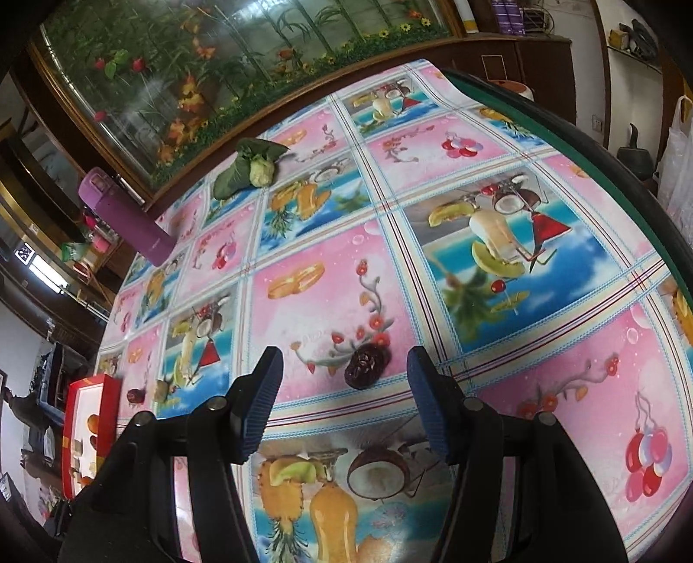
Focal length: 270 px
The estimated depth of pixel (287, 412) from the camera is 15.6 centimeters.
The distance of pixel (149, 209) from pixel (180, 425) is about 162.2 centimeters.
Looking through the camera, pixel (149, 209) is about 119.3 centimeters away.
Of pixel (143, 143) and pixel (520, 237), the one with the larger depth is pixel (143, 143).
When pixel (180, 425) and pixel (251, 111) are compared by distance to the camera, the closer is pixel (180, 425).
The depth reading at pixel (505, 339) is 12.3 centimeters.
